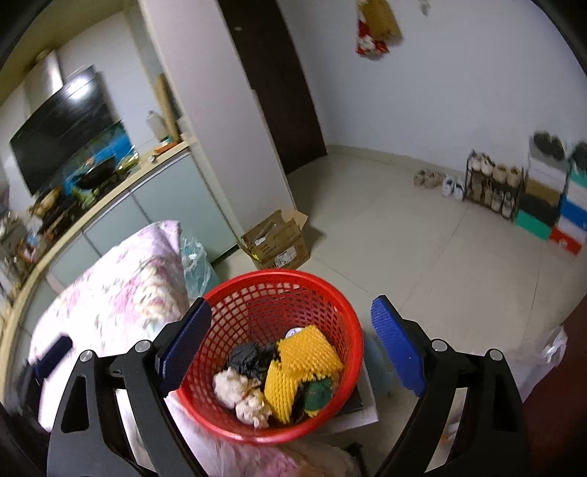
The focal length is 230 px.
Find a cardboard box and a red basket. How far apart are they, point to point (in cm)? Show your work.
Cardboard box: at (274, 244), depth ≈ 104.9 cm
Red basket: at (259, 305), depth ≈ 29.8 cm
Gap across the image ≈ 8.2 cm
Depth gap = 104.9 - 29.8 = 75.1 cm
Distance = √(gap across the image² + depth gap²) = √(8.2² + 75.1²) = 75.5 cm
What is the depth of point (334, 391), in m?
0.22
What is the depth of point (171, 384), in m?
0.06
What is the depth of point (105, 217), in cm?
85.8
